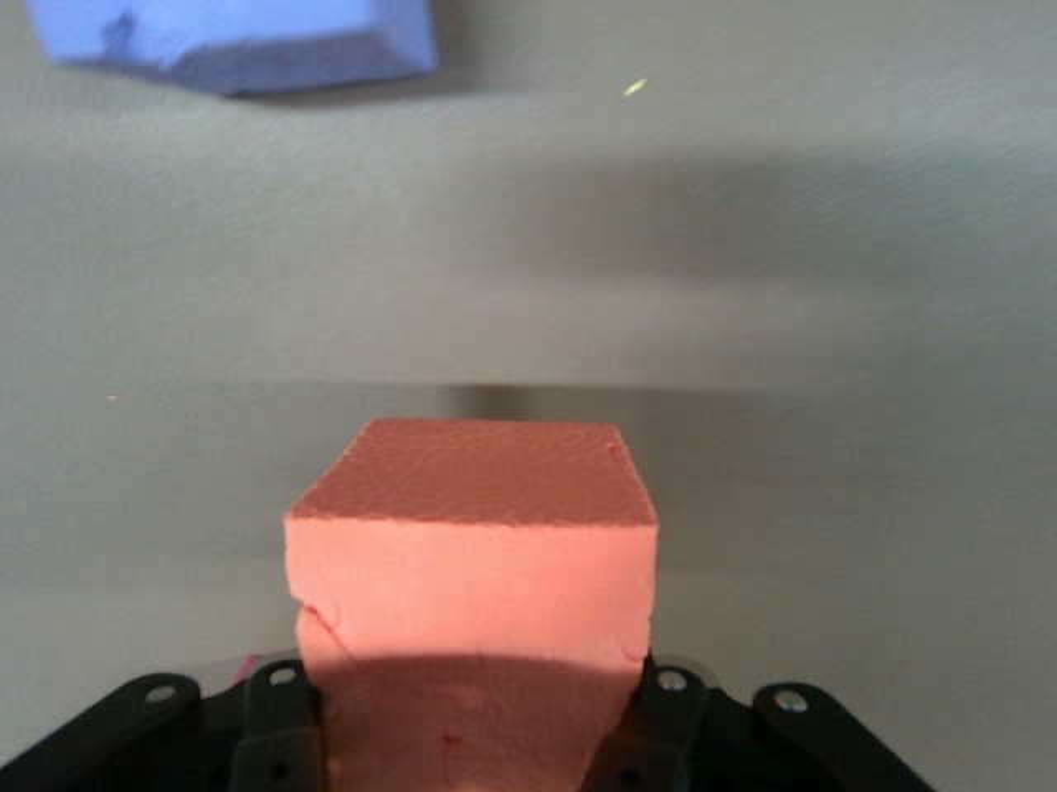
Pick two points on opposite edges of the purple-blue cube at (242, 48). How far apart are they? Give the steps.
True size ≈ 7.3 cm
Endpoints: (42, 48), (436, 48)
Apparent size = 436 - 42 = 394 px
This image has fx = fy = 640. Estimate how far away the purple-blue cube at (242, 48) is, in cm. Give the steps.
Distance from the camera = focal length · true size / apparent size = 640 · 7.3 / 394 = 11.9 cm
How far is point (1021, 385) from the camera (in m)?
0.187
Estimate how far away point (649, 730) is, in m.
0.097
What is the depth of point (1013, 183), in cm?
16.8
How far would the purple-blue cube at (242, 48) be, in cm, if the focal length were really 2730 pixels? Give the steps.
Distance from the camera = focal length · true size / apparent size = 2730 · 7.3 / 394 = 50.6 cm
